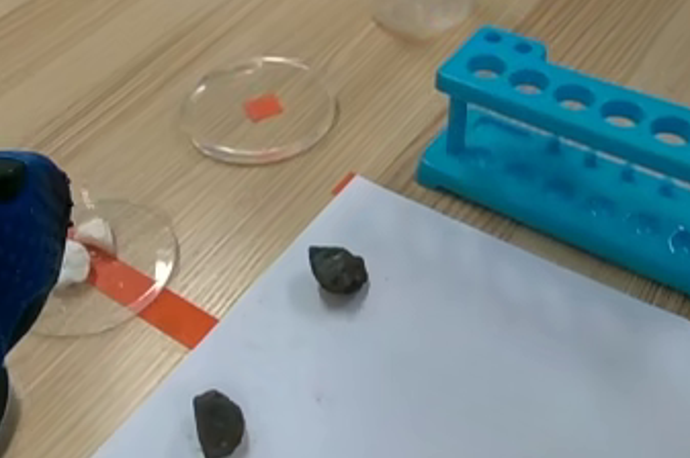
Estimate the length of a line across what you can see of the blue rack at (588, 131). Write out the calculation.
Actual size: about 7.6 cm
Opposite edges: (561, 237), (621, 87)
Apparent size = sqrt((621 - 561)^2 + (237 - 87)^2) = 162 px
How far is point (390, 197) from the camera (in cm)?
42.6
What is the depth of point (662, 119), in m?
0.346
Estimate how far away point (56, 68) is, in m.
0.534
